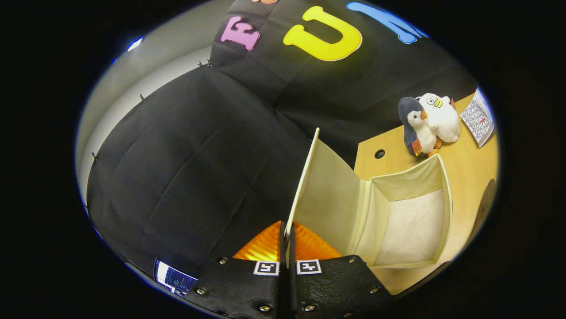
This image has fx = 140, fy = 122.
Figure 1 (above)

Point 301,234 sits 11.2 centimetres from the camera.
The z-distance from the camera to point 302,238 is 10.7 centimetres.
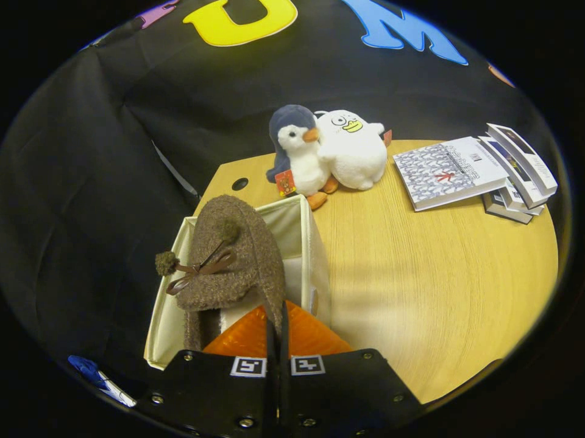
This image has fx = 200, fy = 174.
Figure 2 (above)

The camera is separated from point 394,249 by 32.2 centimetres.
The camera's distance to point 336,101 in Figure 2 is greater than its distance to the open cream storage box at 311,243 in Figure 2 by 24.2 centimetres.
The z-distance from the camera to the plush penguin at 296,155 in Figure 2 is 35.7 centimetres.
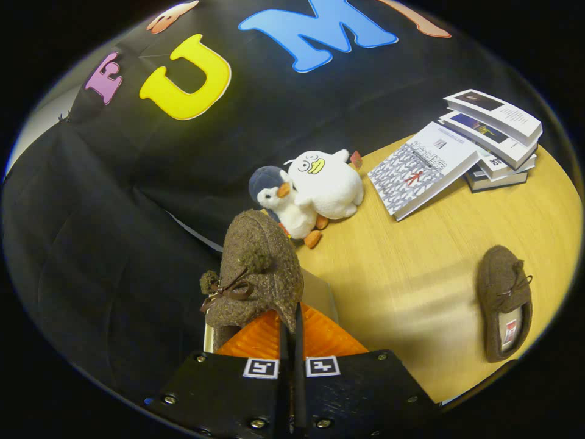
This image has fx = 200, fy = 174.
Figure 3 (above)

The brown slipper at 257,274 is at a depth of 13.7 centimetres.
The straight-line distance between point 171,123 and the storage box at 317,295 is 71.0 centimetres.
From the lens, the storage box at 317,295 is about 31.5 centimetres away.
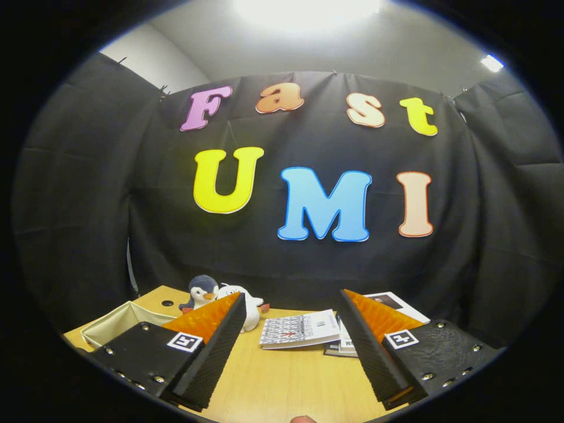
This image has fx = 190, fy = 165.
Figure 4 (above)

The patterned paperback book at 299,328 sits 47.3 centimetres from the camera.
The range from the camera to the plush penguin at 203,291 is 50.8 centimetres.
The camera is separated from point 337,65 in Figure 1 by 44.5 centimetres.
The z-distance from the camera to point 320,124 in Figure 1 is 81.7 centimetres.
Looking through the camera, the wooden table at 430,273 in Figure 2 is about 27.0 centimetres away.
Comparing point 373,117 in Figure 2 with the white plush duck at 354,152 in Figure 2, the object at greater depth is point 373,117 in Figure 2.
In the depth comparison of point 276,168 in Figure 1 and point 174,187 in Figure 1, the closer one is point 174,187 in Figure 1.
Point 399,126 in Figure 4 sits 65.1 centimetres from the camera.
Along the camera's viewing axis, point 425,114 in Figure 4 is 62.0 centimetres out.
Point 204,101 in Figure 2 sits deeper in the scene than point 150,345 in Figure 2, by 34.9 centimetres.
